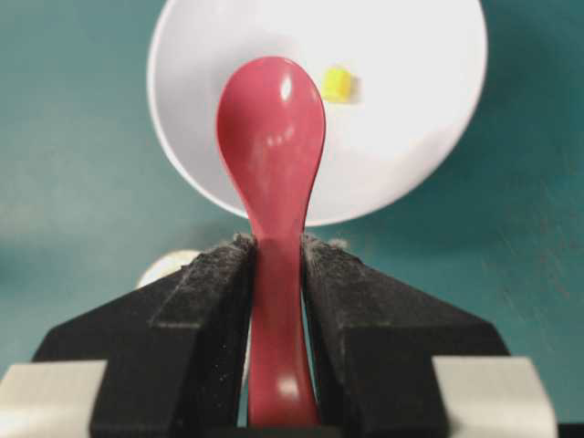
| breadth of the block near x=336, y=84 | 0.6in. |
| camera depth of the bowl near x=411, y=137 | 11.2in. |
